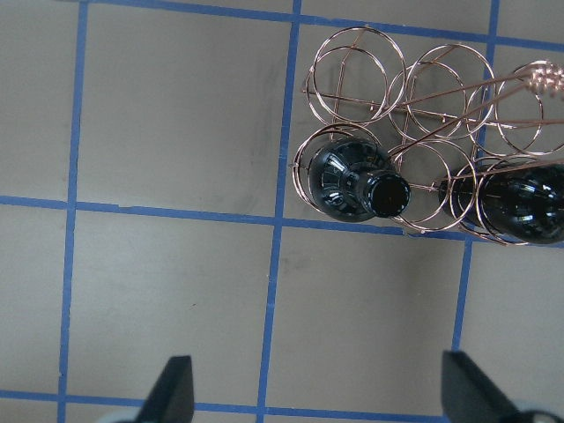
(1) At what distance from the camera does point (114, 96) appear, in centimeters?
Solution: 46.6 cm.
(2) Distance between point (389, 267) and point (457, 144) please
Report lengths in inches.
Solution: 6.6 in.
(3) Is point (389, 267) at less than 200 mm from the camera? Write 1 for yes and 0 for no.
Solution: 0
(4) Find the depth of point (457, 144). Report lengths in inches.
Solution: 19.2 in.
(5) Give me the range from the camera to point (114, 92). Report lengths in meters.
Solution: 0.466 m.
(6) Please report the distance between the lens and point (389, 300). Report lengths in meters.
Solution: 0.503 m.
